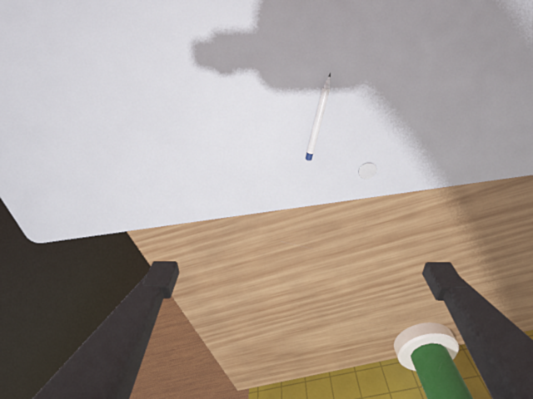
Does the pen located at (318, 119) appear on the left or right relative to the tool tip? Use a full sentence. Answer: The pen located at (318, 119) is positioned to the gripper's right.
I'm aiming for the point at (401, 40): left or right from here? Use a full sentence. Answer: The point at (401, 40) lies to the gripper's right.
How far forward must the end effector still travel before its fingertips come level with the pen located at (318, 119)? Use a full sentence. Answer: Depth-wise, along the approach, the pen located at (318, 119) lies in front of the fingers by 22.2 cm.
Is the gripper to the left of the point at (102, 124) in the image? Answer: No
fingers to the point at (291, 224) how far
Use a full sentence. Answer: From the fingertips, the distance to the point at (291, 224) comes to 26.8 cm.
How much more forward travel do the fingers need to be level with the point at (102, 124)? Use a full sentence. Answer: In the gripper's forward direction, the gap from the tips to the point at (102, 124) measures 22.3 cm.
